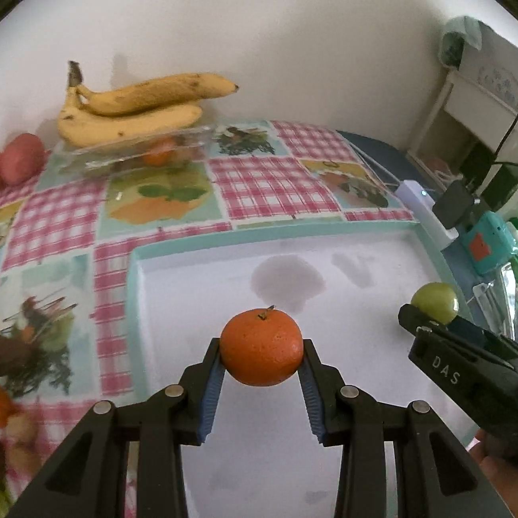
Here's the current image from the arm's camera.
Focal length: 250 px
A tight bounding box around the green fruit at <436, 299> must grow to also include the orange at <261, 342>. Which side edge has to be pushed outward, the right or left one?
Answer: Left
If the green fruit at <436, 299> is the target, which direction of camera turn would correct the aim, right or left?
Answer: Right
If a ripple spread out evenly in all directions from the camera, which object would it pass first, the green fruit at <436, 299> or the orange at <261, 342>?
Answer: The orange
